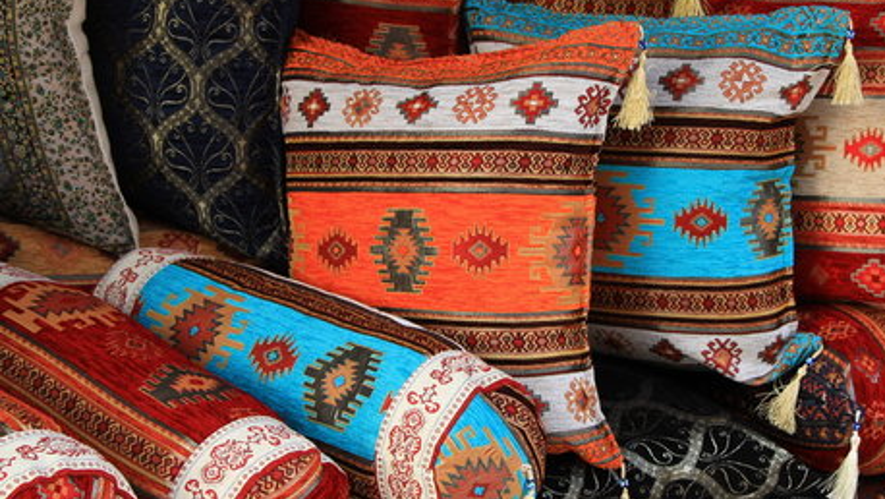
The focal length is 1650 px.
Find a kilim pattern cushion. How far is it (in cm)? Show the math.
Position in the image: (352, 385)
Opposite edges: (124, 258), (522, 486)
Size in the image = sqrt((522 - 124)^2 + (486 - 258)^2) = 459 px
Physical size ≈ 40.8 cm
Distance = focal length * physical size / size in the image = 1650 * 40.8 / 459 = 146.7 cm
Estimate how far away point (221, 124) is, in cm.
171.2
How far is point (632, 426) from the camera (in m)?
1.742
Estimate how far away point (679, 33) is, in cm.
176.8
